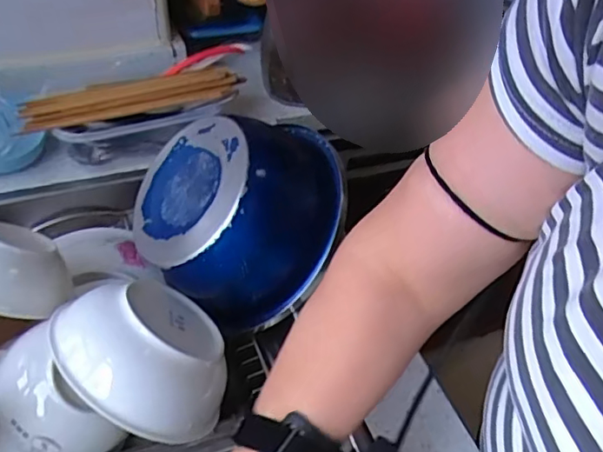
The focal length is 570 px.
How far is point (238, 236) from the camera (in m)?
0.506
